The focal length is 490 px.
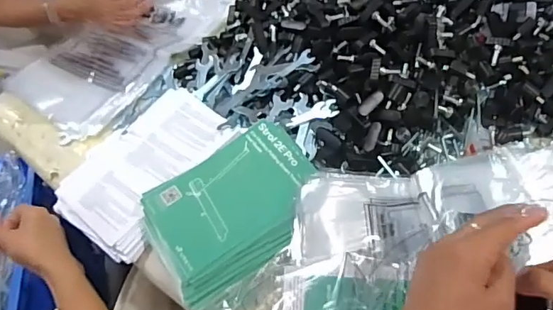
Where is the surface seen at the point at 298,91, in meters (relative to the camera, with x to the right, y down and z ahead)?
(0.031, -0.089, 0.675)

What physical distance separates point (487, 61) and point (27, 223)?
0.601 m

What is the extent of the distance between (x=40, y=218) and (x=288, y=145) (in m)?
0.306

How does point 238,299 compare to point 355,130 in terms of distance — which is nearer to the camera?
point 238,299

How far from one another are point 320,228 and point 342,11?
31.1 cm

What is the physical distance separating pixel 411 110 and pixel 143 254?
36.1 centimetres

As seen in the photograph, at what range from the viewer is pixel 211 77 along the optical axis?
28.59 inches

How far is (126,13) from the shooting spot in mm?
873

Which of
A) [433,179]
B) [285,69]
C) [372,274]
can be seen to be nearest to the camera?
[372,274]

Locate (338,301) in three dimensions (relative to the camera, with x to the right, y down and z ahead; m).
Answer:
(0.062, 0.145, 0.479)

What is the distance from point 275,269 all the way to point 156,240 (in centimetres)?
14.1

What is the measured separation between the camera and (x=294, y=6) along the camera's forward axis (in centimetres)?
72.9

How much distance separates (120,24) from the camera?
87.4 centimetres

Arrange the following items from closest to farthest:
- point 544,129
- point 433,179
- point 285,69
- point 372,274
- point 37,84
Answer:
point 372,274
point 433,179
point 544,129
point 285,69
point 37,84

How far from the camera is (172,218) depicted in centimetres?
54.8

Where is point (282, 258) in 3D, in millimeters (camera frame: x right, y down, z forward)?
(7, 107, 506)

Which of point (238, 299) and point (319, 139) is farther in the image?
point (319, 139)

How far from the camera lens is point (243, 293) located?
49.7cm

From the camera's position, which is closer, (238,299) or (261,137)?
(238,299)

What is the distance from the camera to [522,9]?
617 mm

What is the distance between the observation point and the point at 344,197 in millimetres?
527

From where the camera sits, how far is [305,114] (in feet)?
2.100

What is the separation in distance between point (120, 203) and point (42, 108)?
249mm
